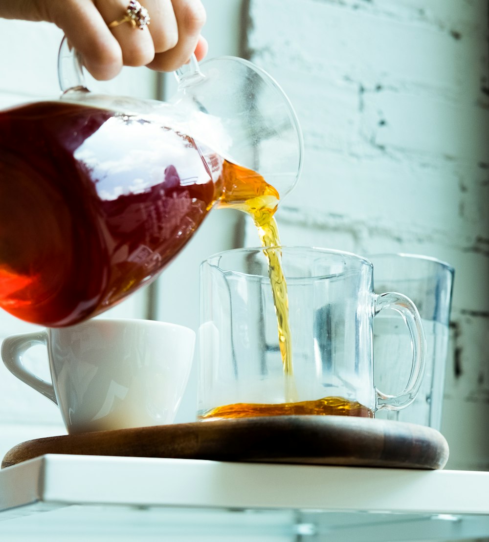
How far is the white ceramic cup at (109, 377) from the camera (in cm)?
72.6
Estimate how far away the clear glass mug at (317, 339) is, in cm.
71.7
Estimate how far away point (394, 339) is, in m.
0.86
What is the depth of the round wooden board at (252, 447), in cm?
65.1
